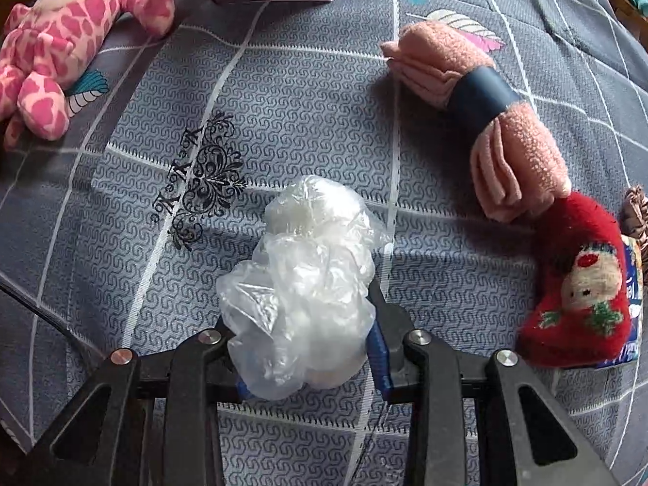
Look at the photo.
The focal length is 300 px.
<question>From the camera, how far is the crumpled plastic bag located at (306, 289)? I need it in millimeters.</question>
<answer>Estimated at 79 mm.</answer>
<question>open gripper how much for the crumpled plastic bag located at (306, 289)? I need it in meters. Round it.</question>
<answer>The crumpled plastic bag located at (306, 289): about 0.05 m.</answer>
